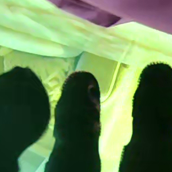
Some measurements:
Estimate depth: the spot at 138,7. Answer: 18.9 centimetres.
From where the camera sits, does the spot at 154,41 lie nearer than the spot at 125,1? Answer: No.
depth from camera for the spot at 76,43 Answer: 59.4 centimetres.
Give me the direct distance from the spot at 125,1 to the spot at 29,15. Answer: 38.4 centimetres.
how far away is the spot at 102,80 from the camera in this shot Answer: 68.1 centimetres.
